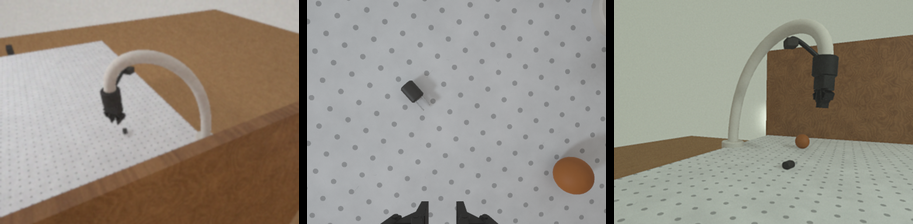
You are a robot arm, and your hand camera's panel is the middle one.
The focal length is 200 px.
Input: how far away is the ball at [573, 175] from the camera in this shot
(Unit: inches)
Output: 11.2 in
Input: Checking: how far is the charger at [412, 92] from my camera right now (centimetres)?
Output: 29.9 cm
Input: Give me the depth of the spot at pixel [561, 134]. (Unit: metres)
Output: 0.335 m
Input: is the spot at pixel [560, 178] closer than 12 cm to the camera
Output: no
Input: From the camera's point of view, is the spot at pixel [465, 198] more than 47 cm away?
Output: no
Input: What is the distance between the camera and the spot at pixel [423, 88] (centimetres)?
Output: 31.8 cm
